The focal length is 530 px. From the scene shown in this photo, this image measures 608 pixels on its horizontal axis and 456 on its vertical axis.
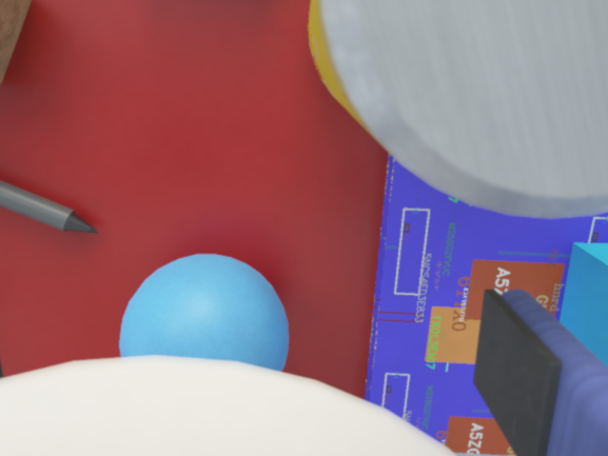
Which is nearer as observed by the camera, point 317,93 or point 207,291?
point 207,291

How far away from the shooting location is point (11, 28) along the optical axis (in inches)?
6.81

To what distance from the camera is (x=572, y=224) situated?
0.188 metres

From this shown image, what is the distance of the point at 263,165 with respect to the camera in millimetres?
193

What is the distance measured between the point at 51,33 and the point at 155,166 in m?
0.057

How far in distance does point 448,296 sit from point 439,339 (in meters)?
0.018

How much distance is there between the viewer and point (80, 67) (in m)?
0.183

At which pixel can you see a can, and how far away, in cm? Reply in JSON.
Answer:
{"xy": [501, 64], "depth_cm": 6.7}

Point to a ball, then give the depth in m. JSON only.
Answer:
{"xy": [207, 315], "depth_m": 0.156}

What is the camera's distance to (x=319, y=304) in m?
0.210

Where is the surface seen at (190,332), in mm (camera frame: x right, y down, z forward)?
(-33, 30, 154)

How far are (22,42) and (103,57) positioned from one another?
0.093ft

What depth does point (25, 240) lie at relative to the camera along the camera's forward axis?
0.661 feet

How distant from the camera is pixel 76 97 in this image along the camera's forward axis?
0.610 feet

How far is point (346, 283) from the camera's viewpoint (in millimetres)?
207

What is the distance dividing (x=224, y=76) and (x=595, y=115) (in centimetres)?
13.8

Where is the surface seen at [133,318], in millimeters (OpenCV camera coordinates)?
(-53, 28, 164)
